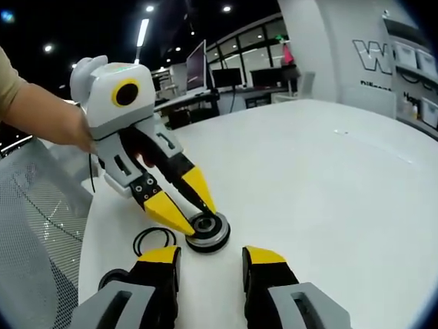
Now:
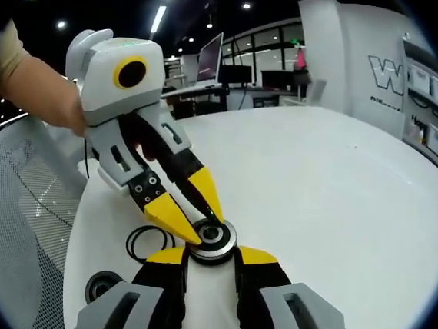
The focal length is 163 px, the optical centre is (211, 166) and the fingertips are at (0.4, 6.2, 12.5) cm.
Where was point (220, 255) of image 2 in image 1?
[213, 242]
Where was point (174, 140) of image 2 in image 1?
[169, 146]
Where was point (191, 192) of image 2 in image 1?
[185, 189]
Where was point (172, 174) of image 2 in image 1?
[169, 176]
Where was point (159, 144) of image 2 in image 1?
[156, 151]
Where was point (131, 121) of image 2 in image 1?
[130, 133]
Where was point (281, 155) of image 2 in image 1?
[272, 150]
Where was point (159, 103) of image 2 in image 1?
[153, 116]
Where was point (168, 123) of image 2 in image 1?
[162, 132]
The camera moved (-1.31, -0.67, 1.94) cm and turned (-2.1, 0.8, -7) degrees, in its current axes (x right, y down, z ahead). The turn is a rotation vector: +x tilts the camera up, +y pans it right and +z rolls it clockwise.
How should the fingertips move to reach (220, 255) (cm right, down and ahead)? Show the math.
In image 1: (213, 242)
Lens distortion: too large to triangulate
Estimated depth ≈ 10.9 cm
Right of the camera ≈ 0.7 cm
Down from the camera ≈ 6.6 cm
From the fingertips = (right, down, depth) − fingertips = (0.7, 6.6, 10.9) − (0.4, 6.2, 12.5) = (0.3, 0.4, -1.6) cm
Is that point where the fingertips would close? yes
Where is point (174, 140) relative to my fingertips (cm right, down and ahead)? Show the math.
In image 1: (169, 146)
Lens distortion: small
Corrected for the turn = (169, 146) rotated by (2.1, -0.8, 7) degrees = (169, 135)
Shift in x = 169 − 174 = -5 px, too small to triangulate
Estimated depth ≈ 14.2 cm
Right of the camera = (x − centre x) × depth / focal length = (174 − 211) × 14.2 / 163 = -3.2 cm
Down from the camera = (y − centre y) × depth / focal length = (140 − 166) × 14.2 / 163 = -2.3 cm
From the fingertips = (right, down, depth) − fingertips = (-3.2, -2.3, 14.2) − (0.4, 6.2, 12.5) = (-3.6, -8.5, 1.7) cm
Is that point where the fingertips would close? no
